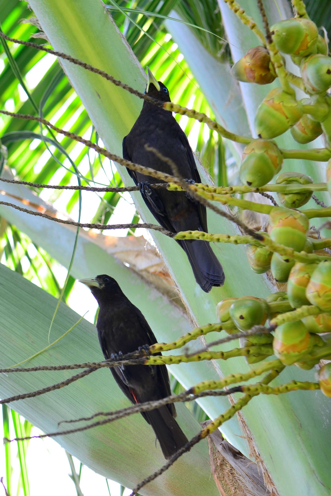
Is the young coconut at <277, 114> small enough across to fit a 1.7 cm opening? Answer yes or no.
no

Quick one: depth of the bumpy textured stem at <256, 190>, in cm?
74.7

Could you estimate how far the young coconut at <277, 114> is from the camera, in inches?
28.5

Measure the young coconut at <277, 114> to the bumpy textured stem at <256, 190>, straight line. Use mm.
78

